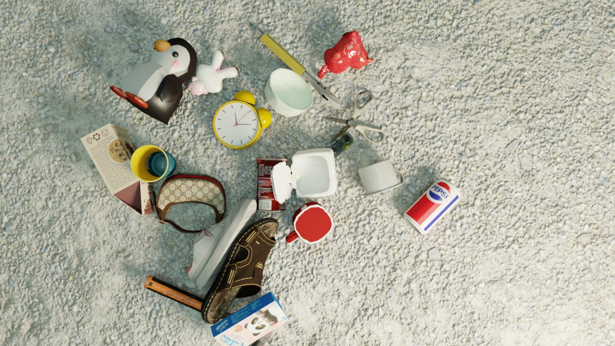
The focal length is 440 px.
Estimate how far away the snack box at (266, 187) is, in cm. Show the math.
Opposite edges: (271, 158), (270, 211)
Physical size: about 12.1 cm
Apparent size = sqrt((271 - 270)^2 + (211 - 158)^2) = 53 px
Depth = focal length * physical size / apparent size = 440 * 12.1 / 53 = 100.5 cm
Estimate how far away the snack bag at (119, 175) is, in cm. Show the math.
Opposite edges: (100, 127), (148, 213)
Physical size: about 22.2 cm
Apparent size = sqrt((148 - 100)^2 + (213 - 127)^2) = 98 px
Depth = focal length * physical size / apparent size = 440 * 22.2 / 98 = 99.7 cm
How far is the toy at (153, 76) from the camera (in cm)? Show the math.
Opposite edges: (180, 38), (136, 108)
Physical size: about 18.6 cm
Apparent size = sqrt((180 - 136)^2 + (108 - 38)^2) = 83 px
Depth = focal length * physical size / apparent size = 440 * 18.6 / 83 = 98.6 cm
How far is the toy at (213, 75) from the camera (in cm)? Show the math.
Opposite edges: (188, 89), (225, 56)
Physical size: about 11.6 cm
Apparent size = sqrt((225 - 188)^2 + (89 - 56)^2) = 50 px
Depth = focal length * physical size / apparent size = 440 * 11.6 / 50 = 102.1 cm
